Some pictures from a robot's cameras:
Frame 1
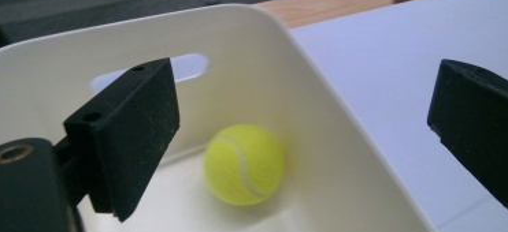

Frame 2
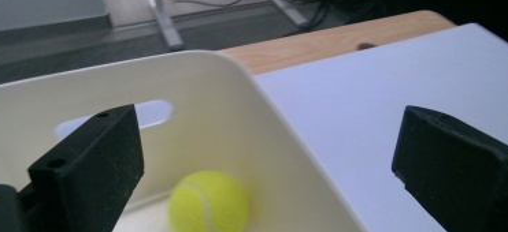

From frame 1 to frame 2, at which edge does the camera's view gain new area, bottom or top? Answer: top
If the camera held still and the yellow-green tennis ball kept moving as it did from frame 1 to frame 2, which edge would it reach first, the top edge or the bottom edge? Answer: the bottom edge
